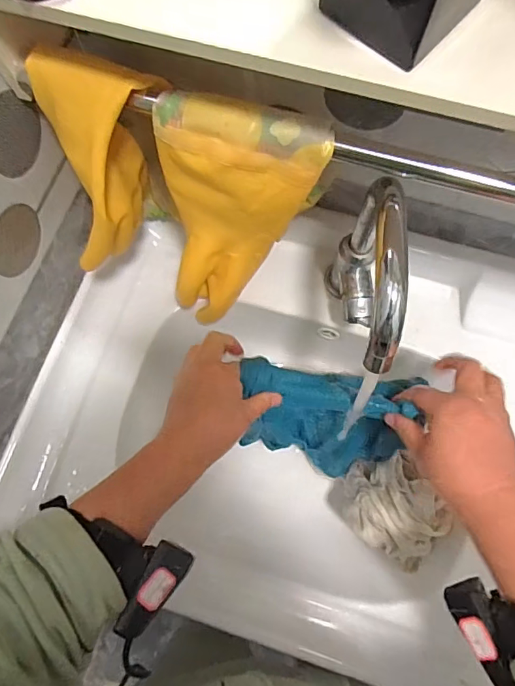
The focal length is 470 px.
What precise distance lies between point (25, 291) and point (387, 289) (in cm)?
36.7

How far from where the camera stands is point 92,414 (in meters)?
0.565

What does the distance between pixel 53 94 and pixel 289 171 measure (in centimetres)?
19.2

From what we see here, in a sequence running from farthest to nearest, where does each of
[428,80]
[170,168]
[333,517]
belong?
[333,517] > [170,168] > [428,80]

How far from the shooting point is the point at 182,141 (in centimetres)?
36.0

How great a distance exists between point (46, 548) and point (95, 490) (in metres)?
0.064

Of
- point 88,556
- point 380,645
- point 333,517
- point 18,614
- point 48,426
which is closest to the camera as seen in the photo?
point 18,614

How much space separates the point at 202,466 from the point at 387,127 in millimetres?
353

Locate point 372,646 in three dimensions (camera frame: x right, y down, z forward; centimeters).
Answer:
(12.2, 32.3, 49.6)

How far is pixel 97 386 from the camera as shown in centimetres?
57.3

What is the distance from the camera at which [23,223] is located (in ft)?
1.476

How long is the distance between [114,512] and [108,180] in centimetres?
28.5

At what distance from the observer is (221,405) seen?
0.421 meters

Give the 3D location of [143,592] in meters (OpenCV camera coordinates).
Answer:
(-0.086, 0.189, 0.351)

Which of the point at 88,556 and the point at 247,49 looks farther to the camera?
the point at 88,556

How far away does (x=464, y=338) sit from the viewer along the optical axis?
581 mm

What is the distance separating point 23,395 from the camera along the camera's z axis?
1.740 ft

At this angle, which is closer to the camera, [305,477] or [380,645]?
[380,645]

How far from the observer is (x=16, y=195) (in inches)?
16.92

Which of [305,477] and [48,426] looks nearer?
[48,426]

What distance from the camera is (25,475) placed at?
1.737 ft

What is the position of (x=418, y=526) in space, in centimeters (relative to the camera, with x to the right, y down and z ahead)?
(17.3, 19.6, 49.9)

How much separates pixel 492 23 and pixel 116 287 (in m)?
0.474
